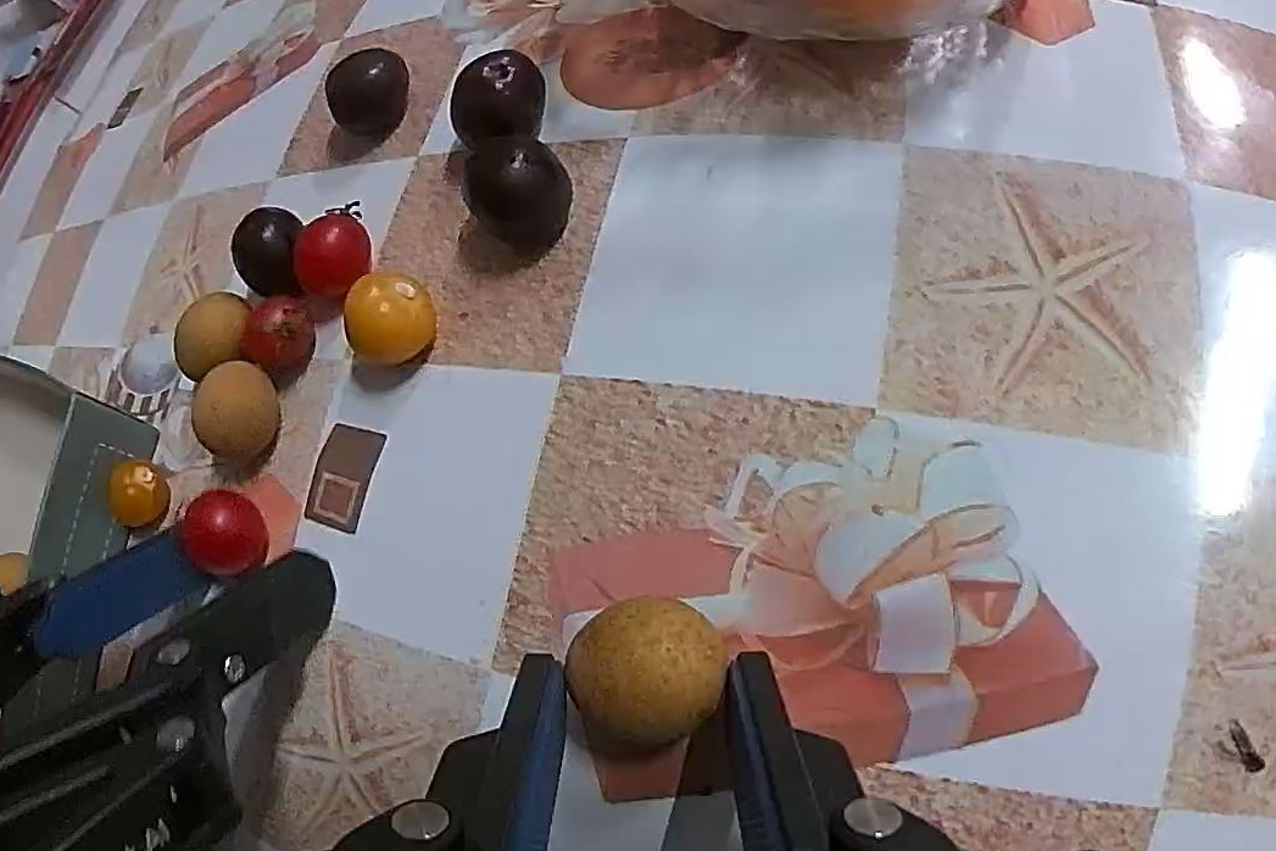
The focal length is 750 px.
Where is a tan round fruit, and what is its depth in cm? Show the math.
Position in the image: (648, 661)
Opposite edges: (587, 720), (707, 621)
Apparent span = √((707 - 587)² + (720 - 621)²) = 156 px
Actual span ≈ 2.5 cm
Distance = focal length × actual span / apparent span = 750 × 2.5 / 156 = 12.0 cm
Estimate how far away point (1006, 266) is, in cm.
13.3
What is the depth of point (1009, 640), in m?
0.118
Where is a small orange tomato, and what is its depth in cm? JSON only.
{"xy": [391, 315], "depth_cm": 16.0}
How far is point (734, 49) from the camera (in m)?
0.167
